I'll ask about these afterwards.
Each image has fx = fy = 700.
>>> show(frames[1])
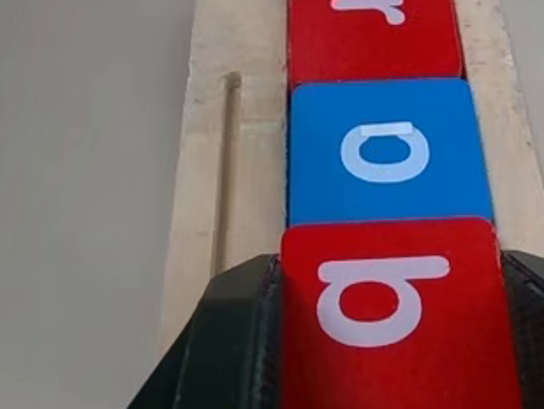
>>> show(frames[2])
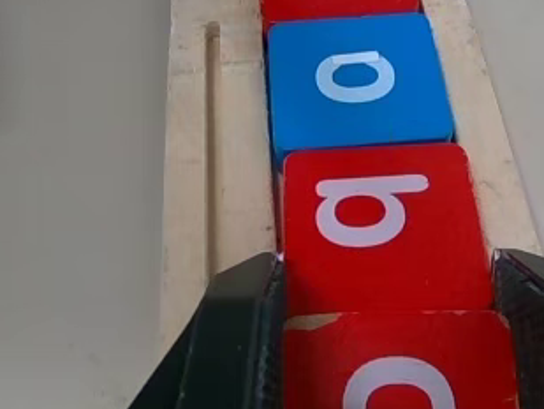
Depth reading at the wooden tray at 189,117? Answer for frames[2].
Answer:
about 5.0 inches
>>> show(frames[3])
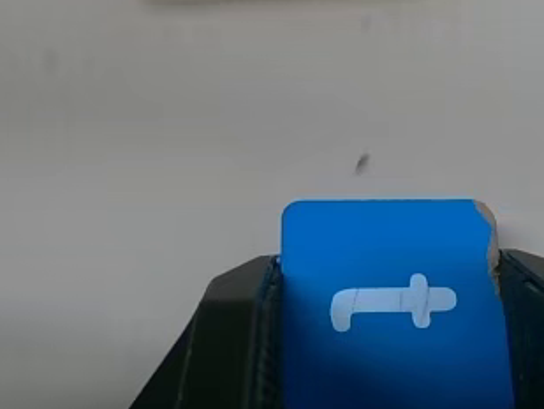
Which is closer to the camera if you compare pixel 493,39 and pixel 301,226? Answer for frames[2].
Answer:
pixel 301,226
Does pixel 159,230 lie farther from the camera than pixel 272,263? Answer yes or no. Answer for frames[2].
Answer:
yes
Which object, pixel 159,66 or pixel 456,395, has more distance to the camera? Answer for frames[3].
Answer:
pixel 159,66
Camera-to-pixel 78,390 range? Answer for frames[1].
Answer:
about 4.2 inches
